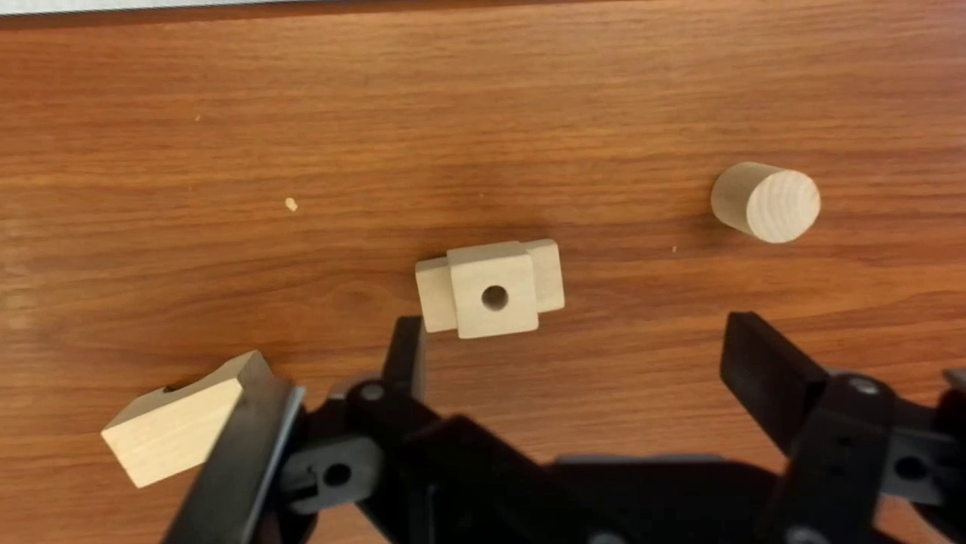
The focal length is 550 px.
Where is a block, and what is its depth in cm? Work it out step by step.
Location: (766, 201)
Edges: (758, 238), (773, 166)
Apparent size = √((773 − 758)² + (238 − 166)²) = 74 px
Physical size ≈ 2.8 cm
Depth = focal length × physical size / apparent size = 550 × 2.8 / 74 = 20.8 cm
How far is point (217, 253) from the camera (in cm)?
24.1
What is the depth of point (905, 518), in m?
0.301
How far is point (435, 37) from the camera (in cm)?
22.2
